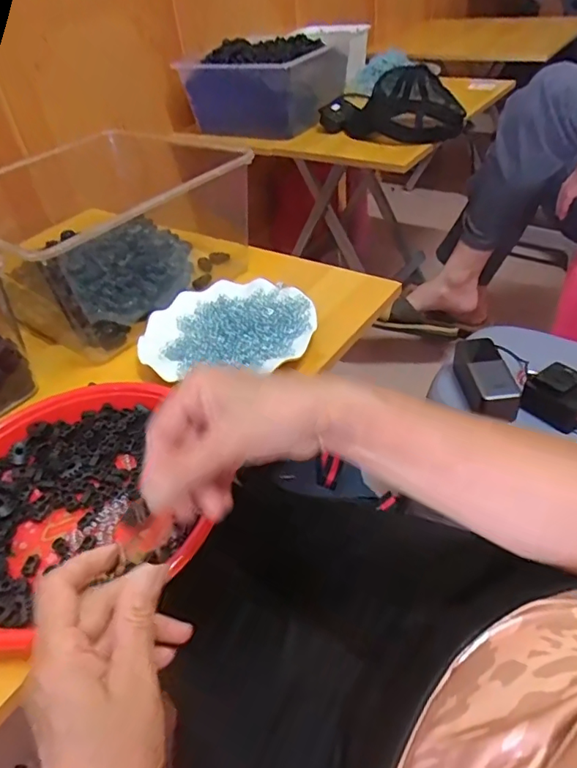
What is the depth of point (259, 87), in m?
1.038
